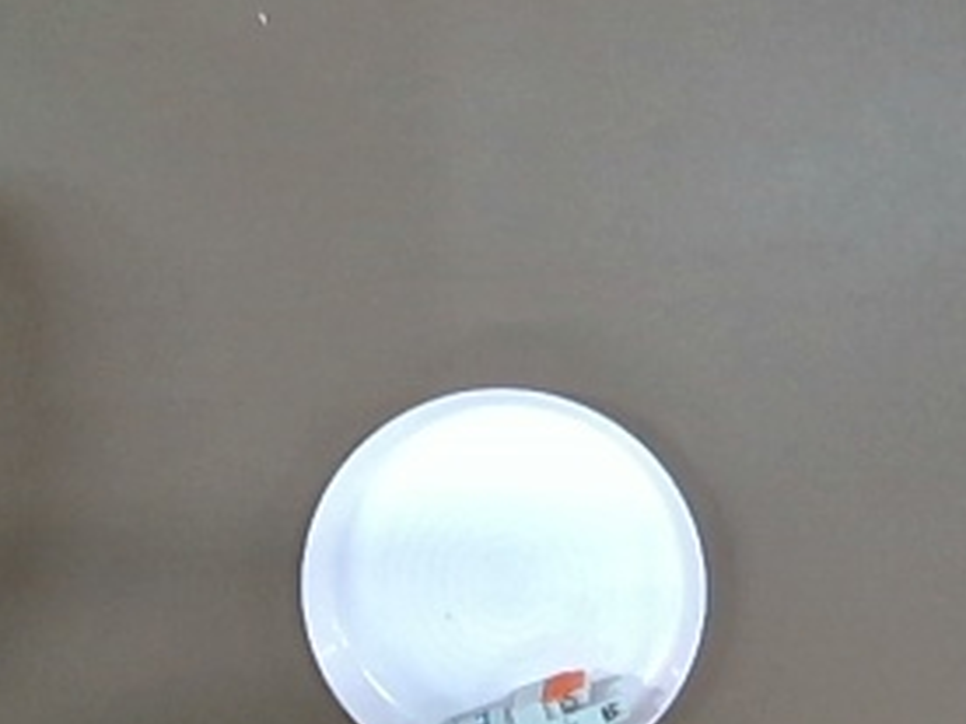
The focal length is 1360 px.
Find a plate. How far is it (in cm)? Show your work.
Location: (498, 550)
Edges: (302, 587), (705, 587)
Apparent size = 705 − 302 = 403 px
True size ≈ 18.5 cm
Depth = focal length × true size ÷ apparent size = 1360 × 18.5 ÷ 403 = 62.4 cm
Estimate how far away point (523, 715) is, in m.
0.61
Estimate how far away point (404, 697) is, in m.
0.64
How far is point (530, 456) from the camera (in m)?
0.62
